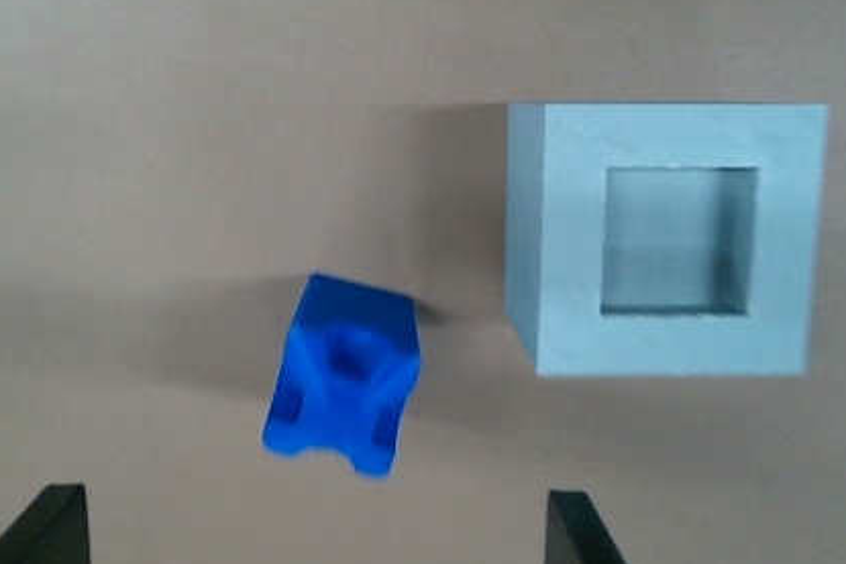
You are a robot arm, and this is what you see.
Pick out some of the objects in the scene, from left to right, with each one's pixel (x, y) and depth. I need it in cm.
- blue plastic block: [349, 371], 26.1 cm
- light blue box: [643, 239], 26.9 cm

